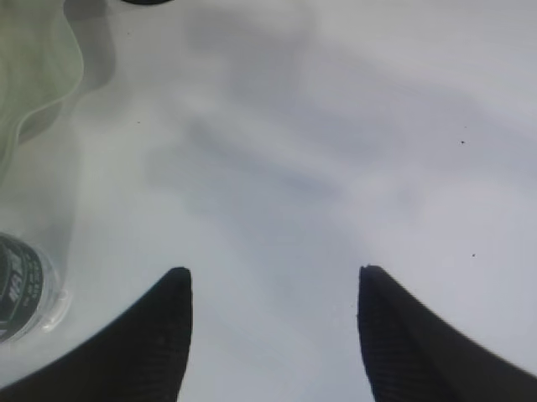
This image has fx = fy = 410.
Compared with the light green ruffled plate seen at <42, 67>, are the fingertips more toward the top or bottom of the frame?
Bottom
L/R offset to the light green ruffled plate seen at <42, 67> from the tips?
Left: 0.156 meters
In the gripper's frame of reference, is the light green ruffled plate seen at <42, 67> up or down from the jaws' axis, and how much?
Up: 0.047 meters
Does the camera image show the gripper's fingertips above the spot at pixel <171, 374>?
Yes
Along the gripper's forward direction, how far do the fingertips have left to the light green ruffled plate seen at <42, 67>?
0.189 meters
